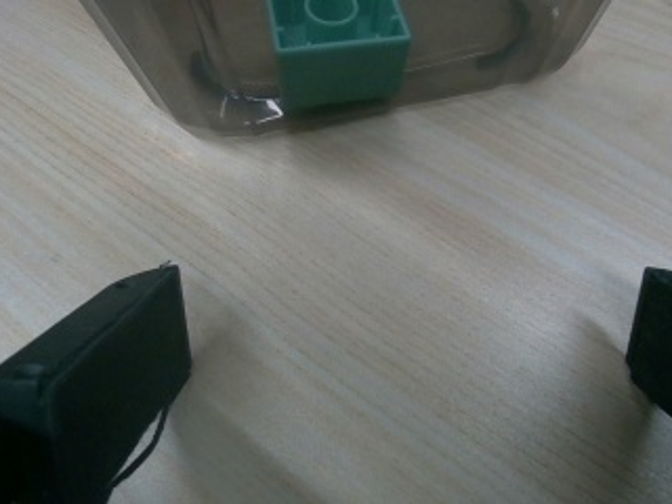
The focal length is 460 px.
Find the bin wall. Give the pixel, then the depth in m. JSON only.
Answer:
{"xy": [183, 64], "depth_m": 0.126}

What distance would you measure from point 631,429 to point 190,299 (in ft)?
0.319

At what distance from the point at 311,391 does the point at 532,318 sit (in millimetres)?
51

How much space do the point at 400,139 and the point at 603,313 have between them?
6.7 centimetres

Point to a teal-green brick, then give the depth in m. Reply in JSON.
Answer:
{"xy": [341, 49], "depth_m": 0.103}

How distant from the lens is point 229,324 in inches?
4.05

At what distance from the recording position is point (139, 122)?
0.132 meters

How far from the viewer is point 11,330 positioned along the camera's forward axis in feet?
0.347

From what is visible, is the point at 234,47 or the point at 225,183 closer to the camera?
the point at 225,183

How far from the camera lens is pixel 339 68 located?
0.108 m

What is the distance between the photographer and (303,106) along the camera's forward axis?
118 mm

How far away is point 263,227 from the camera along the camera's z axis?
0.114m

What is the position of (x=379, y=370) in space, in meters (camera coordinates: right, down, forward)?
(0.009, 0.025, 0.096)

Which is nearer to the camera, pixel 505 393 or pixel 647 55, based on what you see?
pixel 505 393

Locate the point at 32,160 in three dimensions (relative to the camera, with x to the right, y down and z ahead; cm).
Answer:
(-8.2, -2.5, 12.8)

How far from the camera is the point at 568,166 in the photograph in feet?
0.381

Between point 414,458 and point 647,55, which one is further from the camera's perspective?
point 647,55

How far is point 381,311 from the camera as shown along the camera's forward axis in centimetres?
10.2
